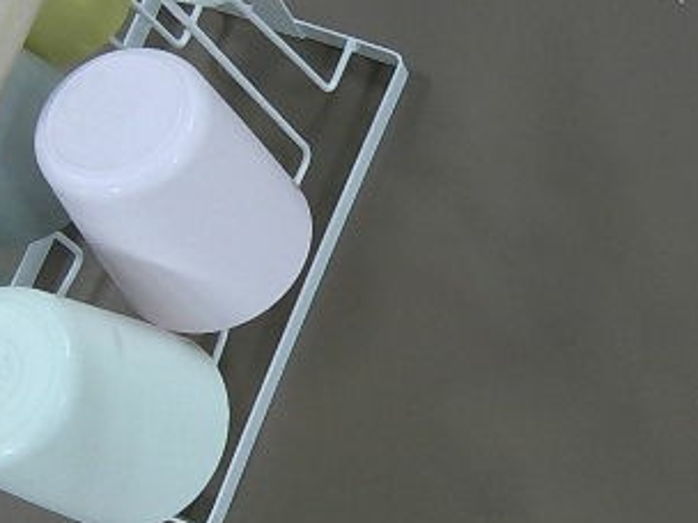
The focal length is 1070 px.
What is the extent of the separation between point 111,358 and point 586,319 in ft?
0.681

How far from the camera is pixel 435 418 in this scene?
17.96 inches

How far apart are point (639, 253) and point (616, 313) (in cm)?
2.8

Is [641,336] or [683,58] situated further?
[683,58]

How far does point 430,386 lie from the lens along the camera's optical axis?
1.512ft

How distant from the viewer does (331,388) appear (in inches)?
18.55

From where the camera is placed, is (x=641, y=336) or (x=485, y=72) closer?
(x=641, y=336)

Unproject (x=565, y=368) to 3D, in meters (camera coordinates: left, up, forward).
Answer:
(-0.092, -0.046, 0.449)

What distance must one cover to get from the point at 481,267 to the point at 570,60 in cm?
10.5

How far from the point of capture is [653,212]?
45.8cm

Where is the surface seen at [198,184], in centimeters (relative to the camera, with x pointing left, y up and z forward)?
(4.6, 2.4, 34.6)

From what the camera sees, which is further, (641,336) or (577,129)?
(577,129)

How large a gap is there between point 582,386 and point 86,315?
209 mm

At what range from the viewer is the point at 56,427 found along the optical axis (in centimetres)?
32.2

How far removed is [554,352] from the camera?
0.452m

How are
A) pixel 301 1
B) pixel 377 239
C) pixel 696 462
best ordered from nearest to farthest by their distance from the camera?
1. pixel 696 462
2. pixel 377 239
3. pixel 301 1

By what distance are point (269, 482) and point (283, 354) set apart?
0.056 meters

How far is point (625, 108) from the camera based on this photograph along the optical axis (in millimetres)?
474

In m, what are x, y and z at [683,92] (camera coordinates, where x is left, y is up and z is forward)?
(-0.149, 0.076, 0.469)

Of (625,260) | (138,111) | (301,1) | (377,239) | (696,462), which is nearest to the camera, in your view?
(138,111)

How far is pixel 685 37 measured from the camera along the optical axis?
0.476 metres

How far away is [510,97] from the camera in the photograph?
1.603 ft

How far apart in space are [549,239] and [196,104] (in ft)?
0.612
